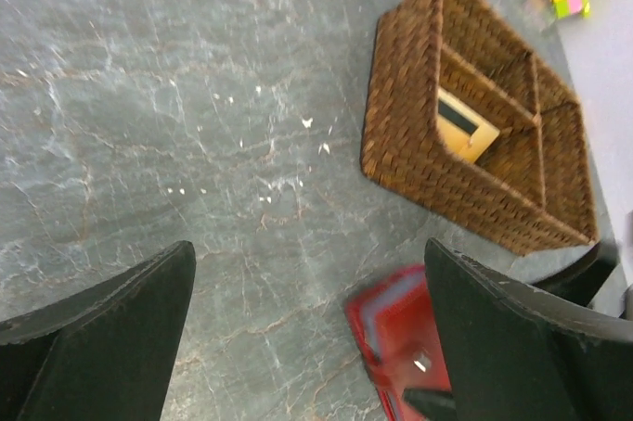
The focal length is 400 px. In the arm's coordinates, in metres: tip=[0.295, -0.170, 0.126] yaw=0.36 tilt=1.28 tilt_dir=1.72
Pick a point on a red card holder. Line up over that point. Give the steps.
Red card holder: pixel (390, 310)
Going straight down, the gripper lands at: (200, 283)
Error right in the image ≈ 0.121 m
Error up in the image ≈ -0.013 m
Image right, in the arm's axes = (cos(yaw), sin(yaw)) = (cos(0.36), sin(0.36)) = (0.936, 0.352)
Image up, in the arm's axes = (-sin(yaw), cos(yaw)) = (-0.352, 0.936)
Move = error right × image right + error up × image up = 0.121 × (0.936, 0.352) + (-0.013) × (-0.352, 0.936) = (0.118, 0.030) m
Goal = tip + move = (0.295, -0.170) + (0.118, 0.030) = (0.413, -0.140) m
Distance to move = √(0.118² + 0.030²) = 0.122 m
Lined up before moving (within 0.02 m)? 0.122 ≥ 0.02, so no
